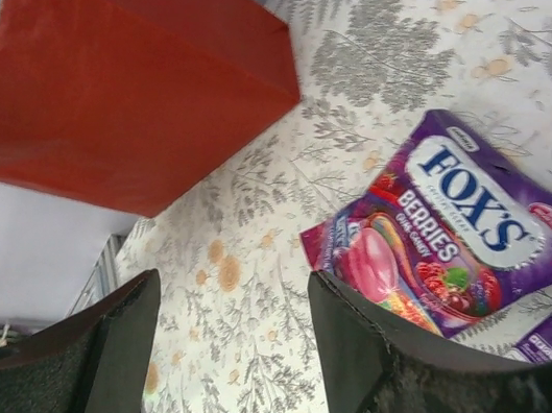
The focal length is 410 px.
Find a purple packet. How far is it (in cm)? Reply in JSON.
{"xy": [452, 235], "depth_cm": 23.7}
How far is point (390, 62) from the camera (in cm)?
33.8
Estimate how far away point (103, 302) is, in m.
0.108
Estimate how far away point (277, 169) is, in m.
0.425
